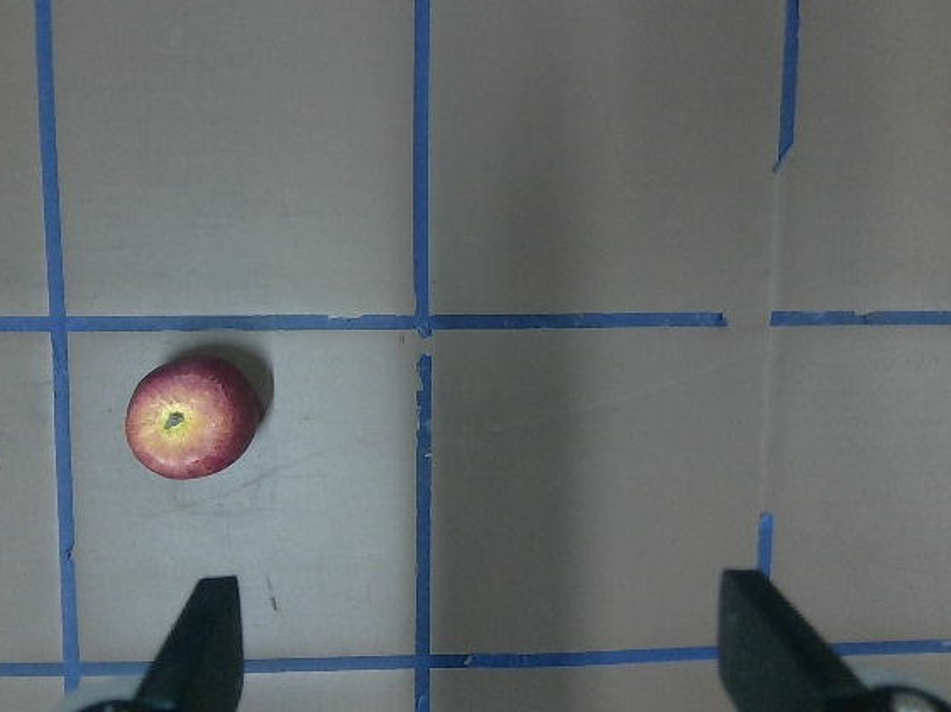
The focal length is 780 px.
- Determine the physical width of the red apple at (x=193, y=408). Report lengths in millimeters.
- 78 millimeters.
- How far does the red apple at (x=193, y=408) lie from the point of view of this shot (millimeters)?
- 460 millimeters.
